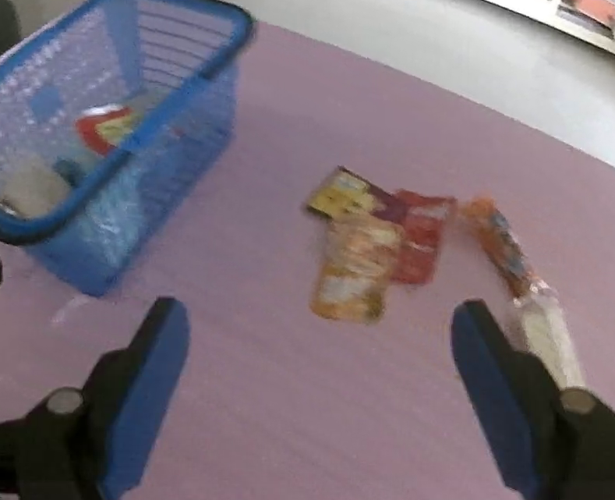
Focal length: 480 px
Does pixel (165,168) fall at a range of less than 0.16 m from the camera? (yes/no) No
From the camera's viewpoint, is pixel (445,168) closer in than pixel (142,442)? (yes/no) No
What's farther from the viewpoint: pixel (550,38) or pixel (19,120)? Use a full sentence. From the camera's viewpoint, the farther of pixel (550,38) and pixel (19,120) is pixel (550,38).
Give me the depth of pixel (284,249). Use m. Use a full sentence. The range from the camera to pixel (284,249) is 0.378 m.
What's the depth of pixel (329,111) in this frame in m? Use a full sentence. Pixel (329,111) sits 0.462 m from the camera.
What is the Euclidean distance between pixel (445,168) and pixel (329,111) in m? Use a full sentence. The distance of pixel (445,168) from pixel (329,111) is about 0.129 m.
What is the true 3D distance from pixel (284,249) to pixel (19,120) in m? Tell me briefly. Straight-line distance, pixel (284,249) to pixel (19,120): 0.254 m.
